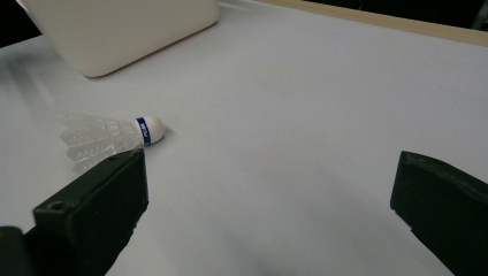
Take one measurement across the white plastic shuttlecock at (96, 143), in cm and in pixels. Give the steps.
Real size ~ 6.9 cm
Opposite edges: (65, 143), (153, 143)
Size in the image = 153 - 65 = 88 px
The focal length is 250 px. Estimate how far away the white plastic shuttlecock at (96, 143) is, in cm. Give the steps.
Distance from the camera = focal length * real size / size in the image = 250 * 6.9 / 88 = 19.6 cm
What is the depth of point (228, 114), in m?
0.25
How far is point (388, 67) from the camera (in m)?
0.28
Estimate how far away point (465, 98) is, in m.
0.22
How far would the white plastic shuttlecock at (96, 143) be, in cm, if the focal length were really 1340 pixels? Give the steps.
Distance from the camera = focal length * real size / size in the image = 1340 * 6.9 / 88 = 105.1 cm
